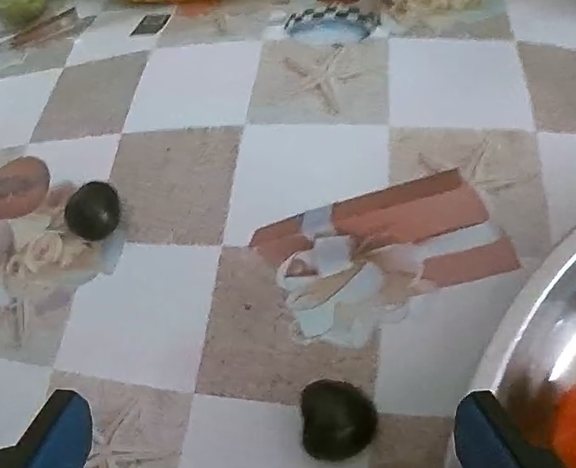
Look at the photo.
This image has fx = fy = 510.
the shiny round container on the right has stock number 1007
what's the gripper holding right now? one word nothing
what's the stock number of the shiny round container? its stock number is 1007.
At what distance from the camera does the point at (218, 227) appear? No need to be exact. 0.22 m.
What distance separates the small dark fruit near (337, 420) from the camera? No need to be exact. 0.15 m.
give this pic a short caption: small dark round things on a checkered tablecloth
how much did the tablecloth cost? can't tell from the photo
